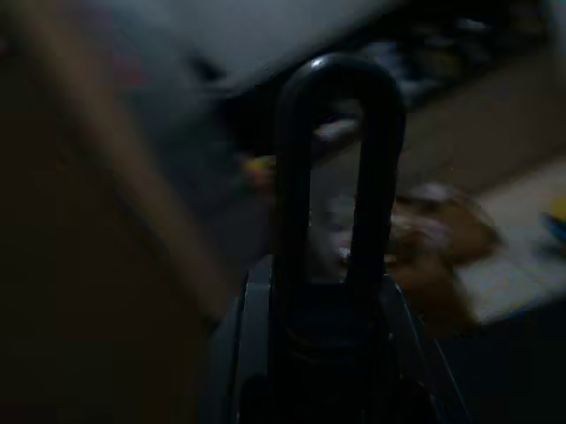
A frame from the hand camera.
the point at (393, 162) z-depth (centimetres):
7
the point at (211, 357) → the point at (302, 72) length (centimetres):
6
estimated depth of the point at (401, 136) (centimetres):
7
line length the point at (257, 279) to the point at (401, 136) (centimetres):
4
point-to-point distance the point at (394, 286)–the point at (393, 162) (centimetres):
3
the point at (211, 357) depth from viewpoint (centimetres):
7
